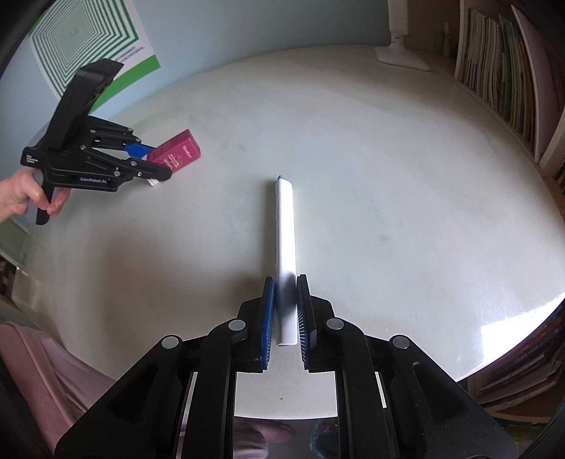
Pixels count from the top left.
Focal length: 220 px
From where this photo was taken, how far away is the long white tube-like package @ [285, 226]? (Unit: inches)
5.9 inches
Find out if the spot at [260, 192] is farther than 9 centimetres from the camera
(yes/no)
Yes
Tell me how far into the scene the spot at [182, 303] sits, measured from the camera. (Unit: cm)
13.8 centimetres
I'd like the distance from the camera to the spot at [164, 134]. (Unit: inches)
11.0 inches
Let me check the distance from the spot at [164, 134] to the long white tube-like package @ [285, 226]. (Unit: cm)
27.3 centimetres
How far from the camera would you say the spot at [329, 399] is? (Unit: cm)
9.3 centimetres
